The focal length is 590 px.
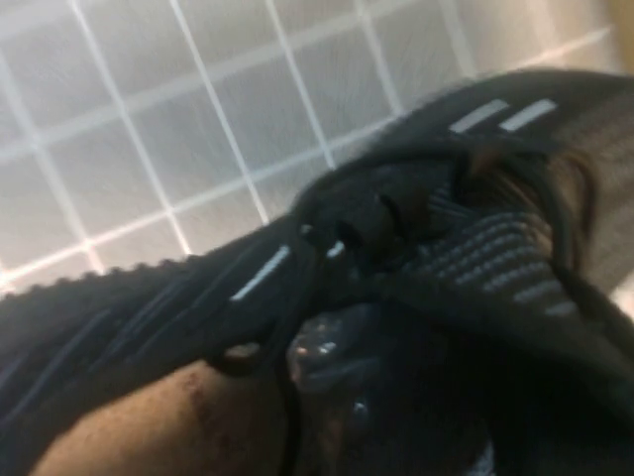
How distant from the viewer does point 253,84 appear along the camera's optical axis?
27.1 cm

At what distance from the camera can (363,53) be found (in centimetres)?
27.7

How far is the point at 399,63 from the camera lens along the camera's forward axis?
0.919 ft

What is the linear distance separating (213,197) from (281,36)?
0.079 m

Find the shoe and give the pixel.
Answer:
(298, 269)

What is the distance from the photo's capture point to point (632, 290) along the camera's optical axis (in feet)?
1.022

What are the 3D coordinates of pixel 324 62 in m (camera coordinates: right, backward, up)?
(0.007, -0.275, 0.084)

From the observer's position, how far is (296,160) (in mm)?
278

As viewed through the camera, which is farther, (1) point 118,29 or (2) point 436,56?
(2) point 436,56

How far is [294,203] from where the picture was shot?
0.281m

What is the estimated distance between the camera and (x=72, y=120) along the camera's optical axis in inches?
10.28

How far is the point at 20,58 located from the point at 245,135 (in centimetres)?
9.9

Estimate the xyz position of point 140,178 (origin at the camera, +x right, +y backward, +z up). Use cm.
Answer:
(-7.6, -26.8, 3.0)

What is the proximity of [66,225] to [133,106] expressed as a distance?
0.060 m

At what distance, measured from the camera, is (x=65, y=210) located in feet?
0.870

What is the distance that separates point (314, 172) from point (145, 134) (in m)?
0.078
